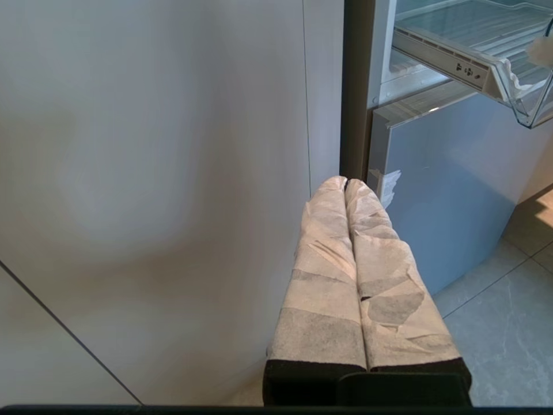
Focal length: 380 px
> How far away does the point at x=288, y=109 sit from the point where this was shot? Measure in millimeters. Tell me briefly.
Around 574 millimetres.
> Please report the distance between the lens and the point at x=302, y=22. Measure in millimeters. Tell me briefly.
Roughly 497 millimetres.
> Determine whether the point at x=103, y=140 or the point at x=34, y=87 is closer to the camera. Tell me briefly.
the point at x=34, y=87
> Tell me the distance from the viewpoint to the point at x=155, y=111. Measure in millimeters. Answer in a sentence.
It's about 481 millimetres away.
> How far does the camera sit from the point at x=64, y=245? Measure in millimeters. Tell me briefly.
Somewhere near 540 millimetres.
